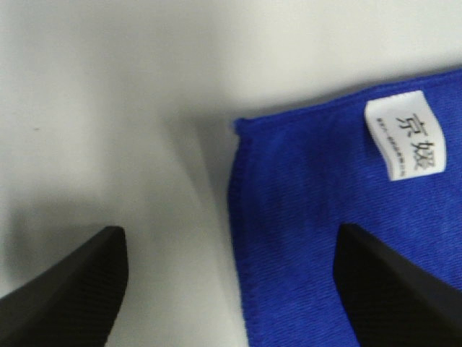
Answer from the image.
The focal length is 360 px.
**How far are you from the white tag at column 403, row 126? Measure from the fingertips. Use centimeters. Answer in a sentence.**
Measured at the fingertips, my distance to the white tag at column 403, row 126 is 8.1 cm.

